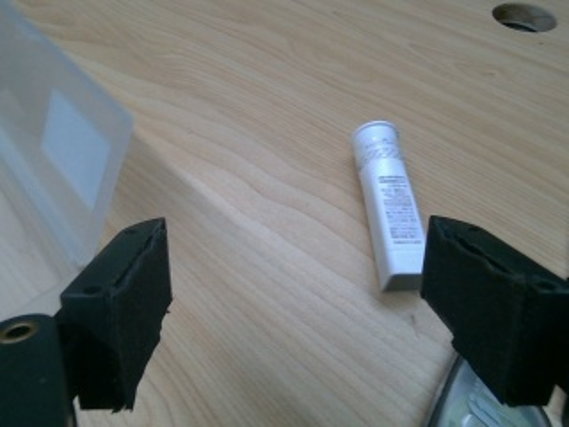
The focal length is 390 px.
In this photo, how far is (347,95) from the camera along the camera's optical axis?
0.868 ft

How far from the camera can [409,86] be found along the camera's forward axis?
0.893 ft

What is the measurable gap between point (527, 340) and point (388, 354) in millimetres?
99

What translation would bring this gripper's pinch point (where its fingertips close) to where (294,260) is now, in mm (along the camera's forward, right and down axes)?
(74, 2, 16)

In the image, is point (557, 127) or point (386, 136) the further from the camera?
point (557, 127)

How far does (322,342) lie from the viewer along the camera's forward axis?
16.4cm

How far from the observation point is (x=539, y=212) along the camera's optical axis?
209 millimetres

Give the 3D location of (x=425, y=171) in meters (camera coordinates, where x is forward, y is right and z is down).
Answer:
(0.224, 0.080, -0.024)

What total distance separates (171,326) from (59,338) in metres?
0.11

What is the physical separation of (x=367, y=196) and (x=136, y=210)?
120 millimetres

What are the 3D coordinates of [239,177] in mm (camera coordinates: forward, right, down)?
(218, -26, -21)

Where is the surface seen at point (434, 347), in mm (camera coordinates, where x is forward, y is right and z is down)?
(164, 62, 56)

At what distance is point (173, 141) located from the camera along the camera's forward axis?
23.4cm

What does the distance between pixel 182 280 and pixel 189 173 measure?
0.221 feet

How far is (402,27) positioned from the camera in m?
0.32

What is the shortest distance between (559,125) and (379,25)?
153 mm

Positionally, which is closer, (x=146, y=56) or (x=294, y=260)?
(x=294, y=260)

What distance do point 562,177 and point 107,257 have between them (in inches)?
9.59

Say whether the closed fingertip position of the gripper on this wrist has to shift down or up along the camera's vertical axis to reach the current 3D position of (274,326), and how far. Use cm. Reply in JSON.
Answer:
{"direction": "down", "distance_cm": 4.2}

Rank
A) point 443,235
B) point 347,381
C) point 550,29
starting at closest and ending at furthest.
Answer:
point 443,235 < point 347,381 < point 550,29

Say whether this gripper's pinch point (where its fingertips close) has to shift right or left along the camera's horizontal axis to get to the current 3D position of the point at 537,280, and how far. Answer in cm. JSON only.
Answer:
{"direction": "right", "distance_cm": 4.2}

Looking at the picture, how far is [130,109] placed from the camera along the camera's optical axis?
25.1 cm

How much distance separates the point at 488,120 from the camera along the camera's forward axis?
0.25 m

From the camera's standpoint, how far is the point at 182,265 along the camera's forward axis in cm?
18.3

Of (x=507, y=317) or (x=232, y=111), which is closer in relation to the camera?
(x=507, y=317)

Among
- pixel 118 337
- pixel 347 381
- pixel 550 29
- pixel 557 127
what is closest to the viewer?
pixel 118 337

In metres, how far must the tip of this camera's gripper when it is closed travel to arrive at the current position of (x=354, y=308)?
0.08
